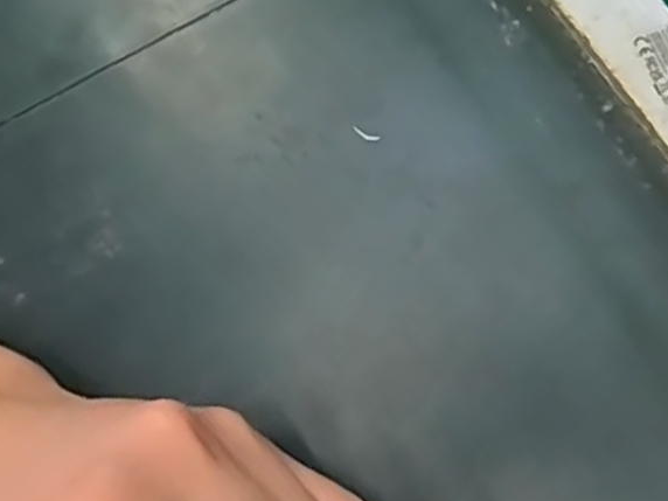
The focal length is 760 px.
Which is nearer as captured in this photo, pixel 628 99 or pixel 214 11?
pixel 628 99

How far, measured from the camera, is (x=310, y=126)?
28.8cm

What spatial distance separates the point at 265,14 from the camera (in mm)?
301

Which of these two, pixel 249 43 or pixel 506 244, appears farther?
pixel 249 43

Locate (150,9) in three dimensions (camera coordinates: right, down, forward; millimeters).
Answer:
(-73, -97, 308)

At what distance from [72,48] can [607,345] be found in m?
0.232

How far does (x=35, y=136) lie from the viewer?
30.2cm

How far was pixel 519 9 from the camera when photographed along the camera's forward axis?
0.940 ft

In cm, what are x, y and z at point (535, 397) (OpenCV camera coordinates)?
(7.0, 5.1, 26.5)

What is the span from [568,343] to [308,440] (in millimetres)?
95

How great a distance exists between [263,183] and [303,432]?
8.9cm

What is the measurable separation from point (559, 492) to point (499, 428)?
0.028 meters

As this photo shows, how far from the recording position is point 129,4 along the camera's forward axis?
310 millimetres

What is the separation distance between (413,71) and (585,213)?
8.4 centimetres

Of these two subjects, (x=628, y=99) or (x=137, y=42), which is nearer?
(x=628, y=99)

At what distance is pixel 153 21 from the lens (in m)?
0.306

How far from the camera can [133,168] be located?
0.294m

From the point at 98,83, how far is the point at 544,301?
0.189m

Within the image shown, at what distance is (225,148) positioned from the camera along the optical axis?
0.290 metres

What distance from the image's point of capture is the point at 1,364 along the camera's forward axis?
23.7 centimetres

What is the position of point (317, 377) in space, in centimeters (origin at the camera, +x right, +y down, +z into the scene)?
(-0.5, 4.3, 27.2)
